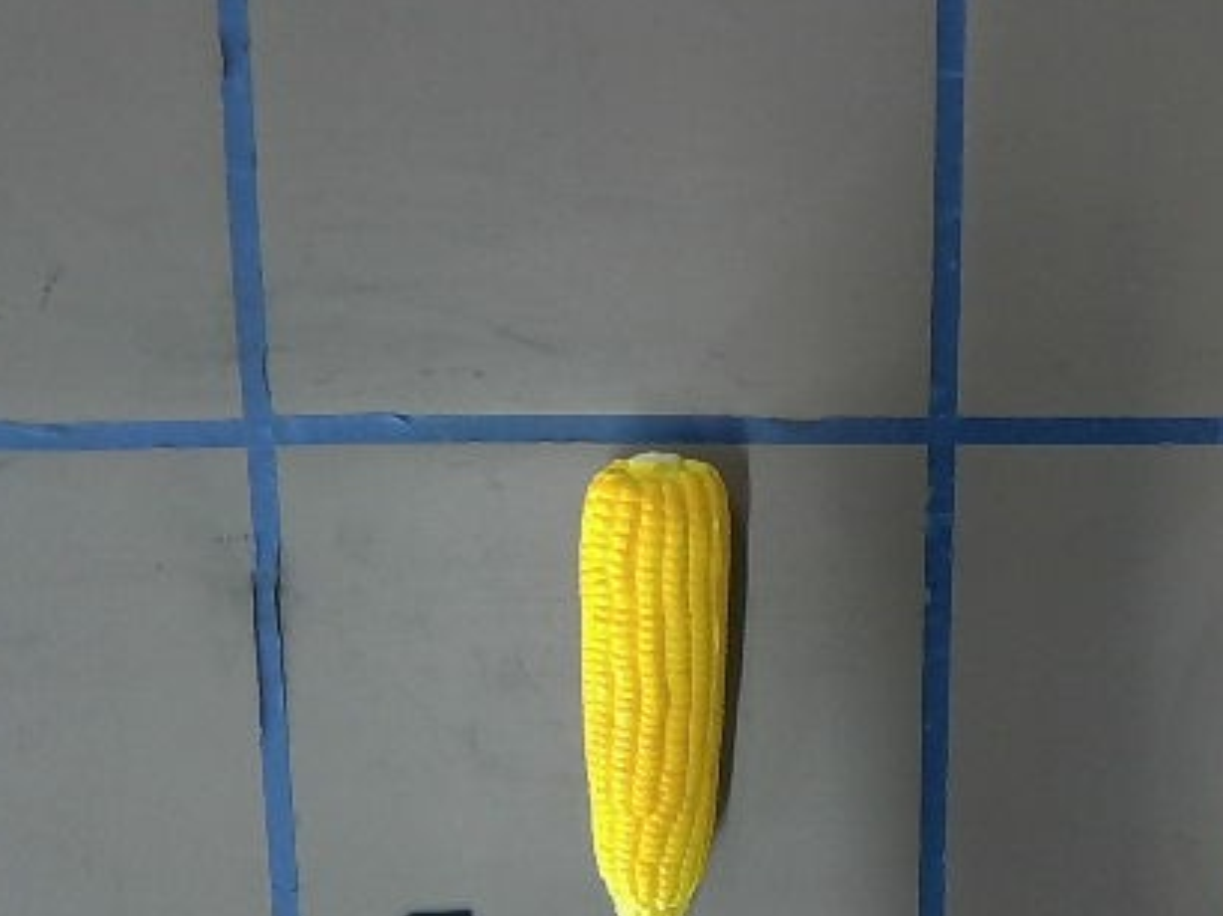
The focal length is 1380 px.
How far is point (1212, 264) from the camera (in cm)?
47.3
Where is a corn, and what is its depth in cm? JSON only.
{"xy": [657, 526], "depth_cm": 44.2}
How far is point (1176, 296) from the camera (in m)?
0.475
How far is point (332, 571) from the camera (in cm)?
49.2
